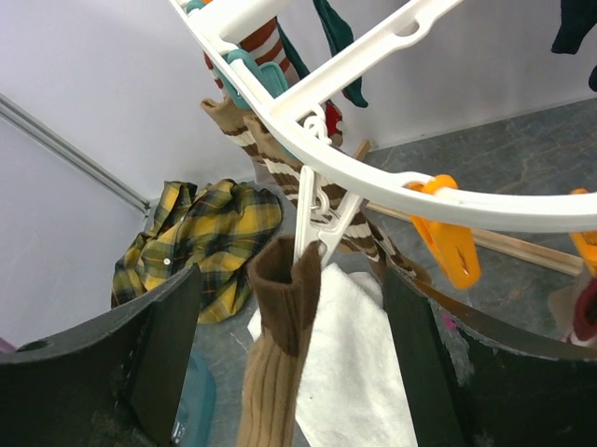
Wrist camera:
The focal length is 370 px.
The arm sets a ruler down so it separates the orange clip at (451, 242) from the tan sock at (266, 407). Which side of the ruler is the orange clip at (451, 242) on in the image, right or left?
right
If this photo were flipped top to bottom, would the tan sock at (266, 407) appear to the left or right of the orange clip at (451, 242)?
left
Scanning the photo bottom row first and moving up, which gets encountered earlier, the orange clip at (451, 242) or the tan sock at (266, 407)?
the tan sock
